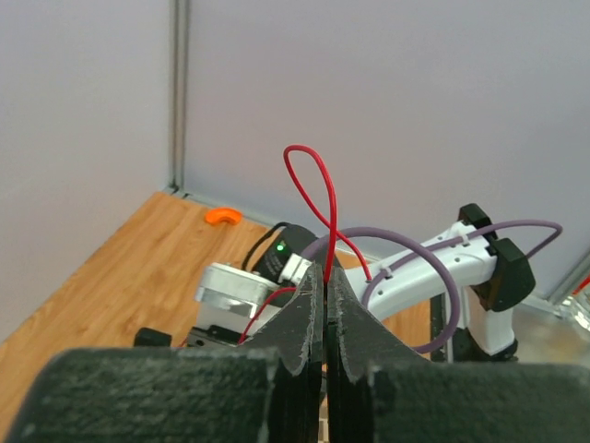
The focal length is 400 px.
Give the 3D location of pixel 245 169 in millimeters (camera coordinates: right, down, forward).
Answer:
(-120, -129, 1005)

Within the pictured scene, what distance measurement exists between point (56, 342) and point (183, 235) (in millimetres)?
320

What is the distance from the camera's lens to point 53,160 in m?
0.638

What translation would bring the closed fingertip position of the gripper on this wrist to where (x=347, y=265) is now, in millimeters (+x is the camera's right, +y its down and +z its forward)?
(113, 85, 788)

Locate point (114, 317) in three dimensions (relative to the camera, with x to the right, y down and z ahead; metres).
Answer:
(-0.314, 0.167, 0.723)

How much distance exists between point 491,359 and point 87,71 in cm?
80.8

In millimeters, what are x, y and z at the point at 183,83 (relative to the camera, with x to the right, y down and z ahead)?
(-243, -304, 904)

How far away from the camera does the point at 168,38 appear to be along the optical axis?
0.835 meters

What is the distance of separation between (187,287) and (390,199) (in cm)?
49.9

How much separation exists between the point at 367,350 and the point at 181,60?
0.908m

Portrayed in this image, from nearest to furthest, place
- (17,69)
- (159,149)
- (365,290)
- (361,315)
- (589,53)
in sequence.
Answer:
1. (361,315)
2. (365,290)
3. (17,69)
4. (589,53)
5. (159,149)

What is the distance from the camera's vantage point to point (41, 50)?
1.811 feet

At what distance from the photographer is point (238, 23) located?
806 mm

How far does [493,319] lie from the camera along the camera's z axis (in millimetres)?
584

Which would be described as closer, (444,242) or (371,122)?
(444,242)

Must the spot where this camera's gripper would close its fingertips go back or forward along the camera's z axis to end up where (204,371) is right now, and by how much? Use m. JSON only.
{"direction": "back", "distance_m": 0.115}

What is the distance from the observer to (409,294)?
0.427m

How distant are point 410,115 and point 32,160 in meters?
0.668

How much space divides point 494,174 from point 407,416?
928mm

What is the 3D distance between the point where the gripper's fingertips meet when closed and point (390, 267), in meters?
0.299

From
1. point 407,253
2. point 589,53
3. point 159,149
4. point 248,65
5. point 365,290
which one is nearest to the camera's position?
point 365,290

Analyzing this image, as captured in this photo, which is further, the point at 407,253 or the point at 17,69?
the point at 17,69

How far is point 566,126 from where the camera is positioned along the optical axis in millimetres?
749

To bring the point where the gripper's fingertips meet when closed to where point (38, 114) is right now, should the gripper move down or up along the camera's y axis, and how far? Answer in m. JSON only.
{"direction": "up", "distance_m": 0.167}

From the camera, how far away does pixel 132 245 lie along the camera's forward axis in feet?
2.820

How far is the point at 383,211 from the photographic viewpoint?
3.189 feet
